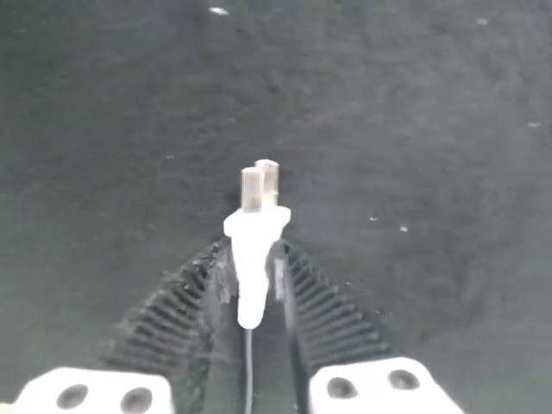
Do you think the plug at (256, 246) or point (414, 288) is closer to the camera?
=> The plug at (256, 246).
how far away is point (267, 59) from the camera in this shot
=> 11.3 cm.
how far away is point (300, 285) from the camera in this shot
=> 10.3 cm.
